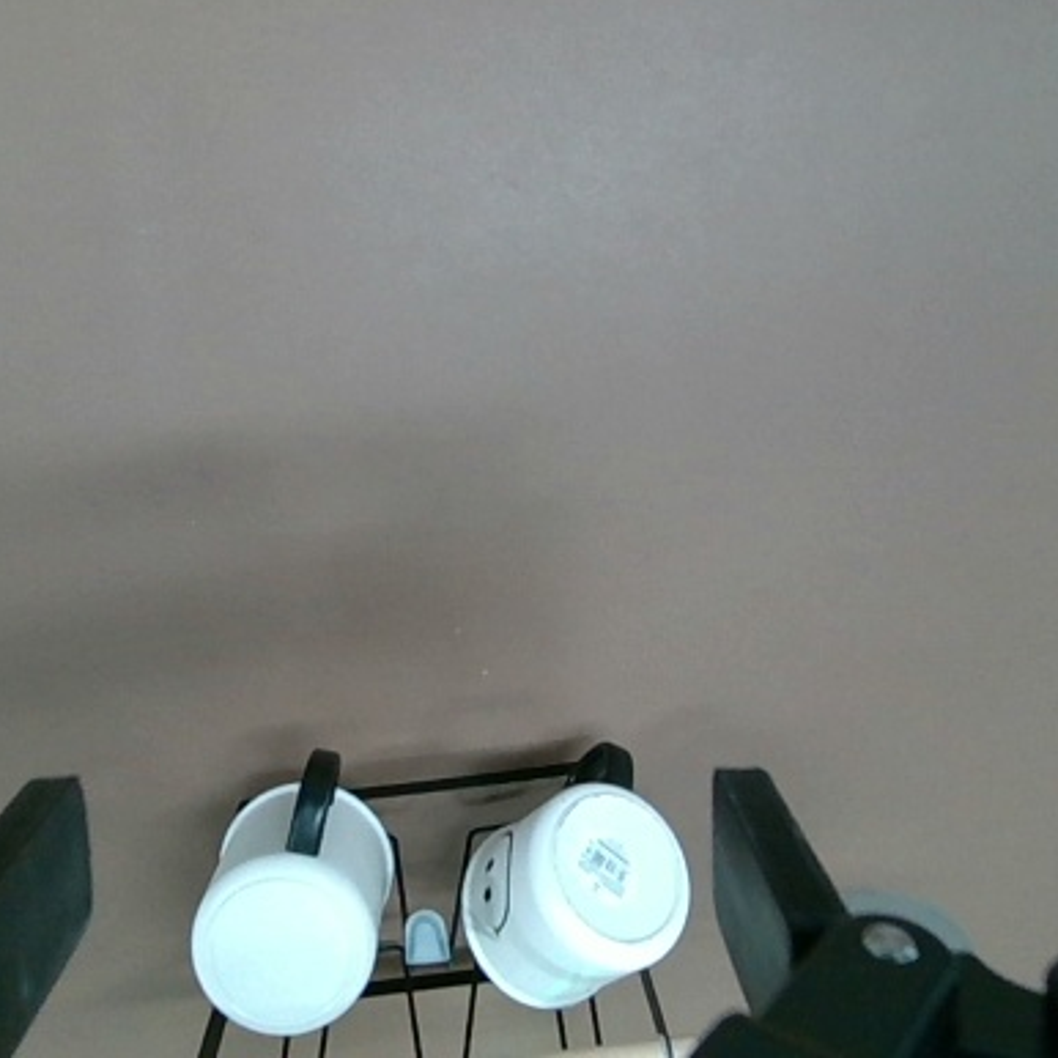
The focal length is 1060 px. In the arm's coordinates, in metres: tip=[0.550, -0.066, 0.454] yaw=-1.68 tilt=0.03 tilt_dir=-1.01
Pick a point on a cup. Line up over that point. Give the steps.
Cup: at (286, 933)
Spot straight below the gripper: (430, 429)
Error right in the picture ≈ -0.070 m
Error up in the picture ≈ -0.217 m
Picture right, in the arm's axes = (cos(yaw), sin(yaw)) = (cos(-1.68), sin(-1.68)) = (-0.109, -0.994)
Picture up, in the arm's axes = (-sin(yaw), cos(yaw)) = (0.994, -0.109)
Move = error right · picture right + error up · picture up = -0.070 · (-0.109, -0.994) + (-0.217) · (0.994, -0.109) = (-0.208, 0.093) m
Target = tip + move = (0.550, -0.066) + (-0.208, 0.093) = (0.342, 0.027) m
Distance to move = √((-0.208)² + 0.093²) = 0.228 m
Lined up already (within 0.02 m)? 0.228 ≥ 0.02, so no
